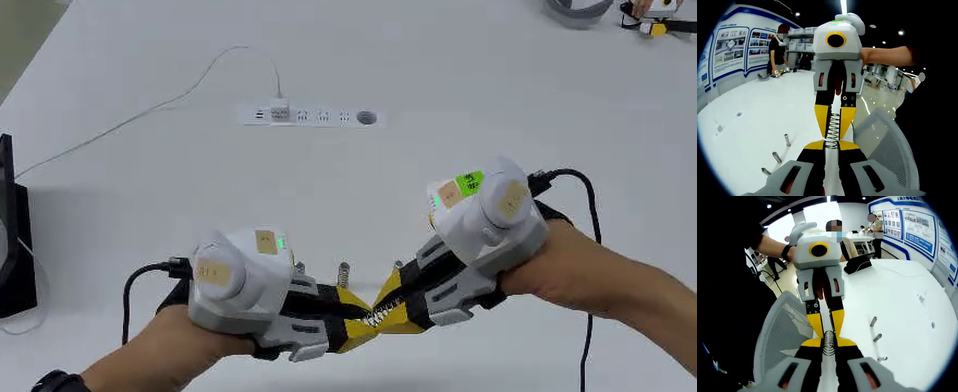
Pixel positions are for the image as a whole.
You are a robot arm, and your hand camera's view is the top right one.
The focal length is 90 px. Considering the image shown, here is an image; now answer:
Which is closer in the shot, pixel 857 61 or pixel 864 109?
pixel 857 61

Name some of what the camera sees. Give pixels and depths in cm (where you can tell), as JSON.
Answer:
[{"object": "spring", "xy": [832, 126], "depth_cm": 12.0}, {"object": "mesh chair", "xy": [888, 155]}]

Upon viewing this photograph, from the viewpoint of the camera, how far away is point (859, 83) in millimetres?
121

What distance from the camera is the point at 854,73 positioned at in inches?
5.00

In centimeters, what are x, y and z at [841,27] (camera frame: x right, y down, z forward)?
(1.6, -9.2, 8.1)

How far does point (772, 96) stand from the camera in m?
0.530

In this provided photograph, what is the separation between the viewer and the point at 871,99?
328.6cm

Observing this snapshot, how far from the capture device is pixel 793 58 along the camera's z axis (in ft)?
9.295

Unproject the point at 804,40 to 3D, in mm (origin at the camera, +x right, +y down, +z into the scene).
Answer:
(-1038, -2531, 2930)

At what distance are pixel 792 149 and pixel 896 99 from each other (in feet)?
16.781

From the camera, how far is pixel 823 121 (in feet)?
0.374

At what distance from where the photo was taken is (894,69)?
4.557 meters

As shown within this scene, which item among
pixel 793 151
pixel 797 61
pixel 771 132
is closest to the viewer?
pixel 793 151

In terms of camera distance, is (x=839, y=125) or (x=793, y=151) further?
(x=793, y=151)

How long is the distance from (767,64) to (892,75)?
688.1 cm

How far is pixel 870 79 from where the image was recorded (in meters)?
5.071

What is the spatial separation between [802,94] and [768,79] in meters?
0.655

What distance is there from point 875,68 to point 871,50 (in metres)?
6.203
